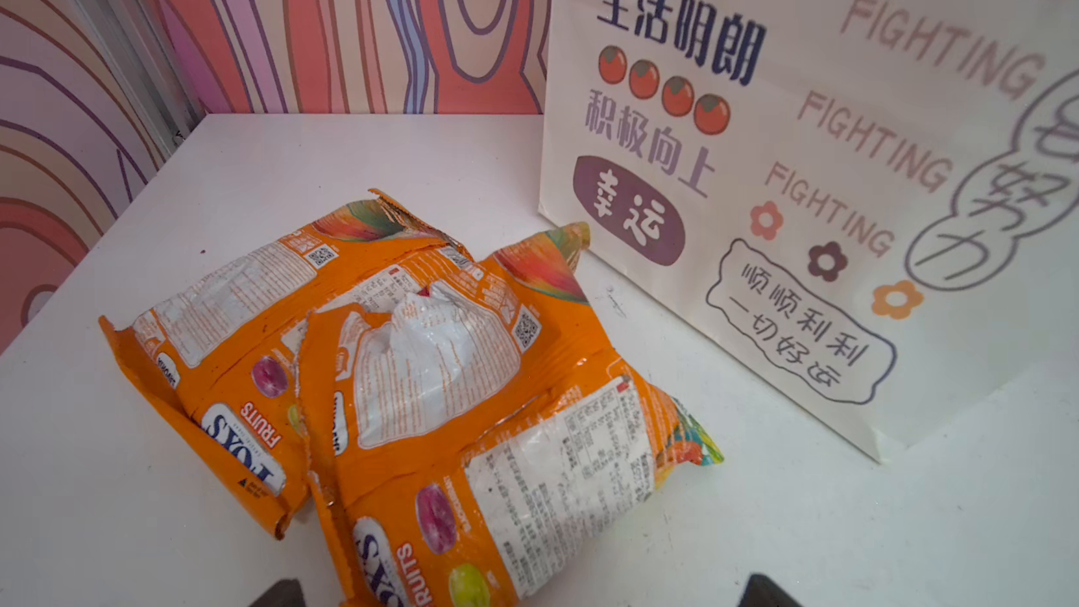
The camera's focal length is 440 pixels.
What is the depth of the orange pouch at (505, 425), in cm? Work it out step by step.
Real span ≈ 10.5 cm
Opposite edges: (324, 532), (621, 357)
Span in pixels = √((621 - 324)² + (532 - 357)²) = 345 px
Distance = focal length · real span / span in pixels = 440 · 10.5 / 345 = 13.4 cm
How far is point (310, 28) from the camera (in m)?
0.355
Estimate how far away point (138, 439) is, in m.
0.188
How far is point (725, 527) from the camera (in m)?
0.166
